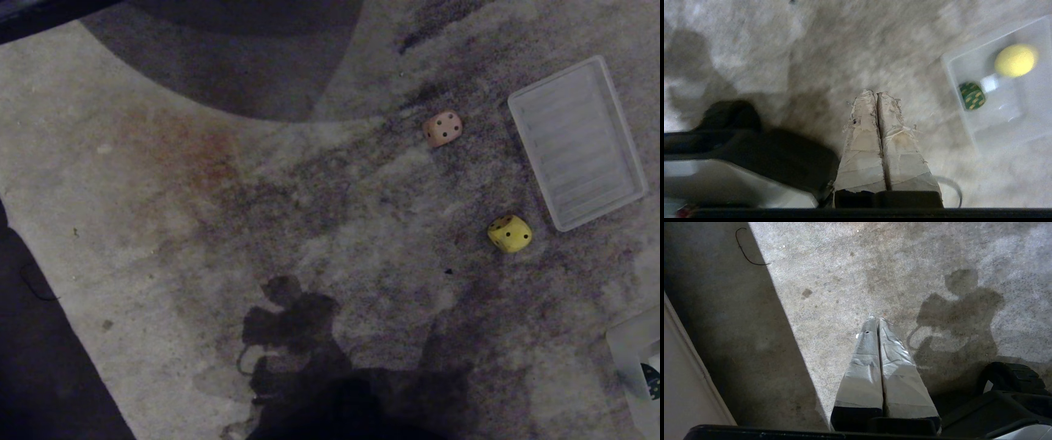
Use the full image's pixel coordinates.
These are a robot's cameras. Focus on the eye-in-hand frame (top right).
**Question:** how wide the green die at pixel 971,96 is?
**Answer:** Close to 45 millimeters.

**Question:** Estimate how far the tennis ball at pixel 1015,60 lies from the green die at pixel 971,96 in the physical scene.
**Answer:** 101 millimeters or so.

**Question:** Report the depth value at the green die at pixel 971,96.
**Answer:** Around 426 millimeters.

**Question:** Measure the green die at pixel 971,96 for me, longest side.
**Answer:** Best guess, 64 millimeters.

